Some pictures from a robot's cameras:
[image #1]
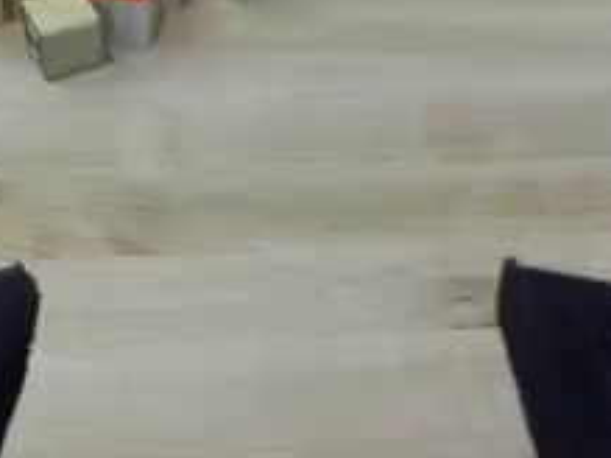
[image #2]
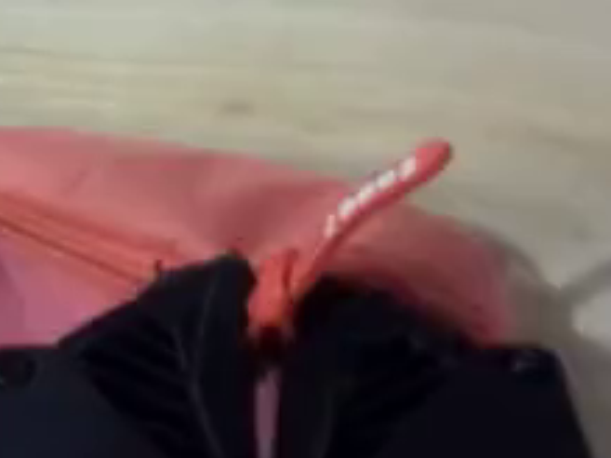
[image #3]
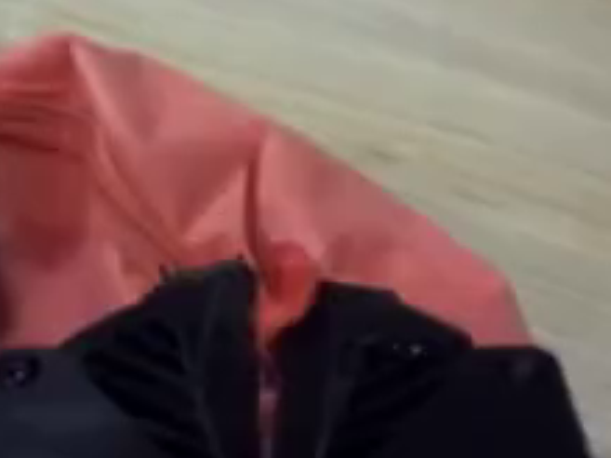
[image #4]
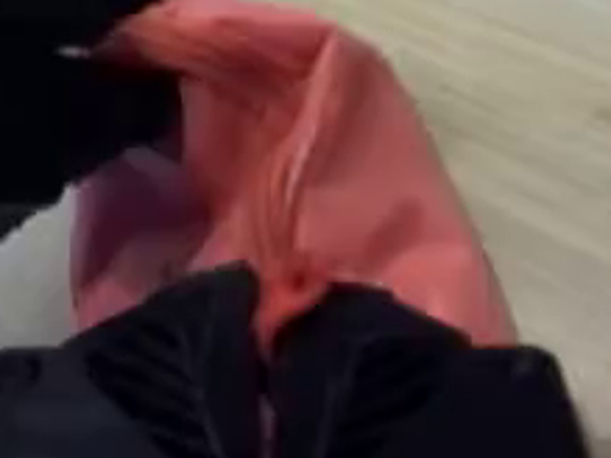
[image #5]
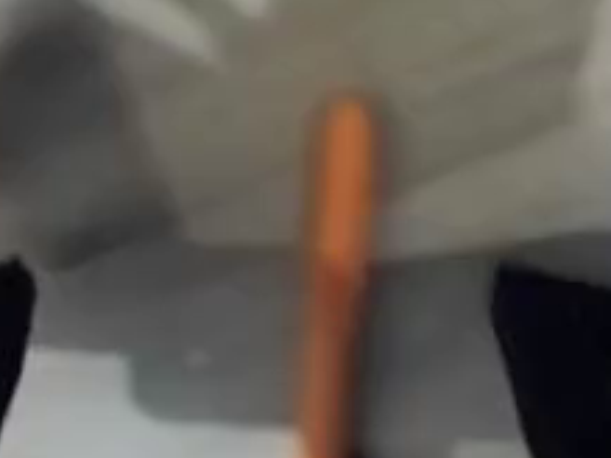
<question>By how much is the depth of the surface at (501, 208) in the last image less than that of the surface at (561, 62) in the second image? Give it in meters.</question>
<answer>0.100 m</answer>
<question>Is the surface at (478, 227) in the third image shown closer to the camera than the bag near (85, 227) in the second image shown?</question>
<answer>no</answer>
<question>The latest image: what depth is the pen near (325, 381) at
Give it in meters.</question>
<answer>0.214 m</answer>
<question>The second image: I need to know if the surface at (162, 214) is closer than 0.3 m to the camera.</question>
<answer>yes</answer>
